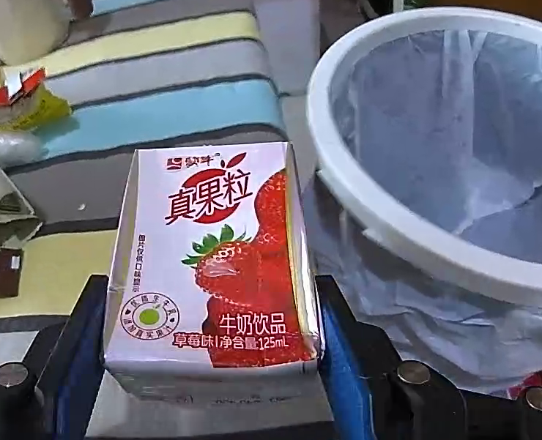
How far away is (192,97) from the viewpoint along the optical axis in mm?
259

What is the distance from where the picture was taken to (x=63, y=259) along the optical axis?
0.187 meters

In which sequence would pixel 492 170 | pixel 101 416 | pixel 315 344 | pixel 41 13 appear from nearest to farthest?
pixel 315 344
pixel 101 416
pixel 41 13
pixel 492 170

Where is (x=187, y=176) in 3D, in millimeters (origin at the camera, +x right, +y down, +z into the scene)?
(-24, -13, 128)

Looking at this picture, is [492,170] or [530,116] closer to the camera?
[530,116]

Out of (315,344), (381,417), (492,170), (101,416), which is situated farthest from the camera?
(492,170)

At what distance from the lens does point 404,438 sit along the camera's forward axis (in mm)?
71

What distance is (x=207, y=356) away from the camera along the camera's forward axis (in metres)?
0.098

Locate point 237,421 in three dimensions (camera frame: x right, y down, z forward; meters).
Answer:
(-0.009, 0.068, 0.140)

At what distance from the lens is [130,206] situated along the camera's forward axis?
0.123 meters

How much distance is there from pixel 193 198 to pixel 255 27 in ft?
0.798

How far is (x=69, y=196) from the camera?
8.38 inches

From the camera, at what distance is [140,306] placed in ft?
0.344

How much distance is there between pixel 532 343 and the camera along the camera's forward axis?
166mm

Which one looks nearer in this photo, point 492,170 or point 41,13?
point 41,13

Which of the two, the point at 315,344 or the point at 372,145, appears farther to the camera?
the point at 372,145

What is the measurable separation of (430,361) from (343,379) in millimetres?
141

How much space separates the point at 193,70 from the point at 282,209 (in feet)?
0.624

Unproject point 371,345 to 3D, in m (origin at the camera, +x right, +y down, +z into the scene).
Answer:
(0.022, 0.027, 0.094)

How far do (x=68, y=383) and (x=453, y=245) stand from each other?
0.144 metres

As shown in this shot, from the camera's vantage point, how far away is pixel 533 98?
0.309 m
